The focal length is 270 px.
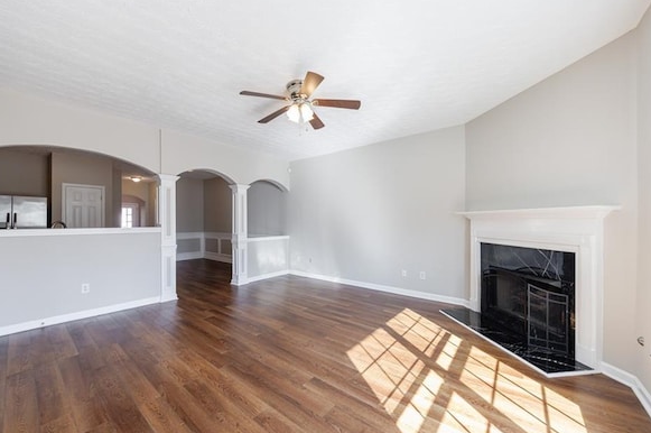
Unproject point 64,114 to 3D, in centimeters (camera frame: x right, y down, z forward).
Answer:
(-326, -126, 319)

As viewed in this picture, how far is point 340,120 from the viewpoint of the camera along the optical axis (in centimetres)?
385

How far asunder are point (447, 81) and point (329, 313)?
3.16 m

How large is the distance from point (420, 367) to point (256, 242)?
13.6ft

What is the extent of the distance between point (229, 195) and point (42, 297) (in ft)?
17.3

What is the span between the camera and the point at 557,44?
7.87 ft

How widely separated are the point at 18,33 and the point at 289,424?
3513mm

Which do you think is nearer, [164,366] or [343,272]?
[164,366]

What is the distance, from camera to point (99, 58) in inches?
91.7

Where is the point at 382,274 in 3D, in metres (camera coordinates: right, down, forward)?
(1.04, 1.07, 4.95)

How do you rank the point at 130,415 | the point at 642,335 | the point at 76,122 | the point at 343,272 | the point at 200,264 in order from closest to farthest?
the point at 130,415 → the point at 642,335 → the point at 76,122 → the point at 343,272 → the point at 200,264

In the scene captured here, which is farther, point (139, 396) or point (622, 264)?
point (622, 264)

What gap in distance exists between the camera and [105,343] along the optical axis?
269 centimetres

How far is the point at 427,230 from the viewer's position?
4476 mm

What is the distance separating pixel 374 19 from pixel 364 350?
289 centimetres

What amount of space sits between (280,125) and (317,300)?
2823 mm

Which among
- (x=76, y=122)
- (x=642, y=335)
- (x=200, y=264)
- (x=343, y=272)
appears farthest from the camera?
(x=200, y=264)

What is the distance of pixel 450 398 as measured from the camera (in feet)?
6.57

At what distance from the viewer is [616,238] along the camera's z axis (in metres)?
2.37

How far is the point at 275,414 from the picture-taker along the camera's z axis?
70.1 inches

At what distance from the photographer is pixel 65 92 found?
9.51 ft

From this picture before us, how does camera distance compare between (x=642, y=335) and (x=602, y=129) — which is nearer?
(x=642, y=335)

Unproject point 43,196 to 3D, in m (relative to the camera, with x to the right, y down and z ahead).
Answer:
(-5.85, -0.40, 5.23)
